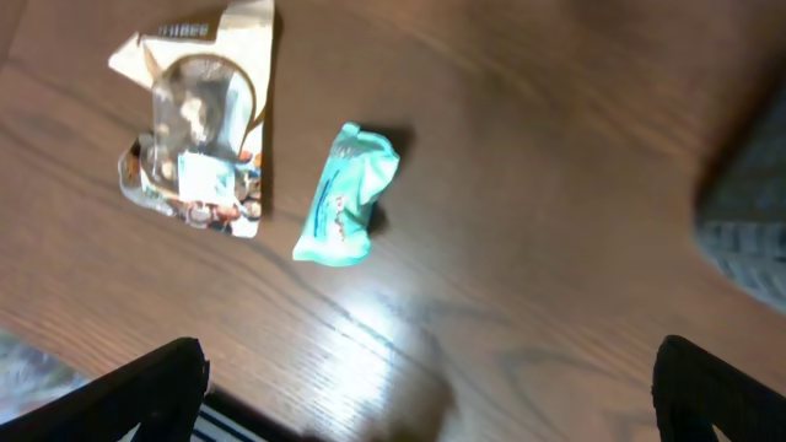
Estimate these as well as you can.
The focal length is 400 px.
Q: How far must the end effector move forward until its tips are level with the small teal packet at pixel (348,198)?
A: Roughly 223 mm.
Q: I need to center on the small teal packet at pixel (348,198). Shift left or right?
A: Easy: left.
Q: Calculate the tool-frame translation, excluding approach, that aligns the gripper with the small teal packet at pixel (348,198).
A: The gripper should go 38 mm left and 51 mm down.
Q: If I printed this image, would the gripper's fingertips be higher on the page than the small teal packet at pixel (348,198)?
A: No.
